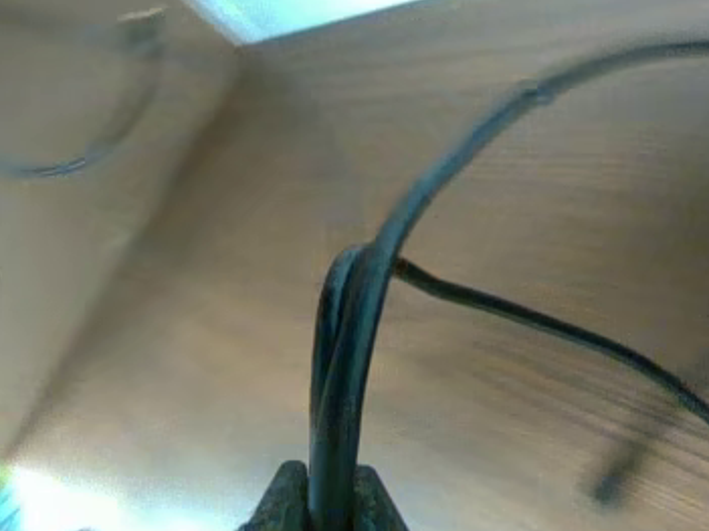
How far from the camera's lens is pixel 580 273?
453mm

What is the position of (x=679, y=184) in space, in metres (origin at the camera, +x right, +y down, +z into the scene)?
(0.213, -0.053, 0.433)

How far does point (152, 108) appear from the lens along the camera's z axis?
1065 mm

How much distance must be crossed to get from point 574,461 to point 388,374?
175 millimetres

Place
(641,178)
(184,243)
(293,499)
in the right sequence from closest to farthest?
(293,499) → (641,178) → (184,243)

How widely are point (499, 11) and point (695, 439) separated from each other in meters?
0.480

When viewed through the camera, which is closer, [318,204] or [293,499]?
[293,499]

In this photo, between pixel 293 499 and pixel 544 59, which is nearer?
pixel 293 499

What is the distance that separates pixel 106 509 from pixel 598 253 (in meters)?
0.594

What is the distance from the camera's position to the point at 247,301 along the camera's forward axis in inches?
28.93

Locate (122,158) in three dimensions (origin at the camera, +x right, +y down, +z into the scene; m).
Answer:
(-0.376, -0.173, 1.049)

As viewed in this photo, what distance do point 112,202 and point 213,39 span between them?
327 mm

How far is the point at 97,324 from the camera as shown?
100.6 centimetres

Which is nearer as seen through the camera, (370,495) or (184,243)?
(370,495)

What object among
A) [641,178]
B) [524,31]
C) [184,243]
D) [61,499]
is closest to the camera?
[641,178]

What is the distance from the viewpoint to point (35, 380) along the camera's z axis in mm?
1019

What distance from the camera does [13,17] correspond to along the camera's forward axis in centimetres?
91.6

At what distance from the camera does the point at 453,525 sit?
424mm

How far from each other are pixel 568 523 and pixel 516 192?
0.844 feet

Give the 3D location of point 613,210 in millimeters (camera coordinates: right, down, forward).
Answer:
(179, -38, 460)

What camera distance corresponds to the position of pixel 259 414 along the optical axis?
24.41 inches

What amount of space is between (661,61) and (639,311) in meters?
0.209

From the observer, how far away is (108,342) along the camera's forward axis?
944mm
